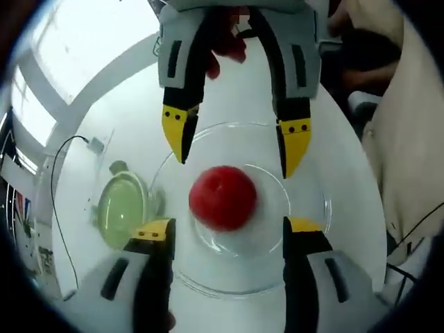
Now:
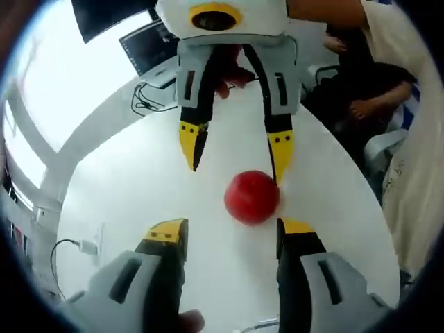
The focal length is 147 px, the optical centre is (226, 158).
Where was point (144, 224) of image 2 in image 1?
[153, 112]
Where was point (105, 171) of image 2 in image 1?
[124, 96]
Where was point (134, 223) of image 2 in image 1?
[145, 114]
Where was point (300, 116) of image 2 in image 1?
hidden
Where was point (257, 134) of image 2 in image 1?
[248, 61]
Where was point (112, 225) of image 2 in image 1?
[124, 124]
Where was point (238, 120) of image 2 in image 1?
hidden
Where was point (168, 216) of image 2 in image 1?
hidden
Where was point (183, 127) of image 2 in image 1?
moved
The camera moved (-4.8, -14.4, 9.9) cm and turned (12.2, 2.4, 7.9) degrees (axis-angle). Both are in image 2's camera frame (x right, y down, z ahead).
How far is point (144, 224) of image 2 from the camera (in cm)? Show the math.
Match in image 1: (153, 112)
Lens distortion: too large to triangulate
Estimated depth ≈ 22.7 cm
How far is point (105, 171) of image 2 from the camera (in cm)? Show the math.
Match in image 1: (124, 96)
Lens distortion: too large to triangulate
Estimated depth ≈ 38.3 cm
